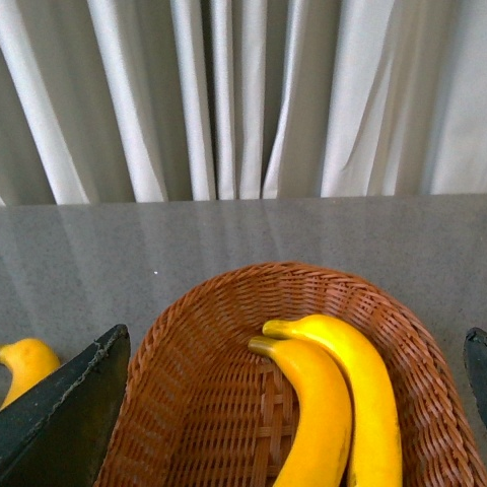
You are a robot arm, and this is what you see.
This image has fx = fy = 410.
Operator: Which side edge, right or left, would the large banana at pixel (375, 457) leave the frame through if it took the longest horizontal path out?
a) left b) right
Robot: a) left
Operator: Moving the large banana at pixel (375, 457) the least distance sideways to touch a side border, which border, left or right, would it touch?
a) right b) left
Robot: a) right
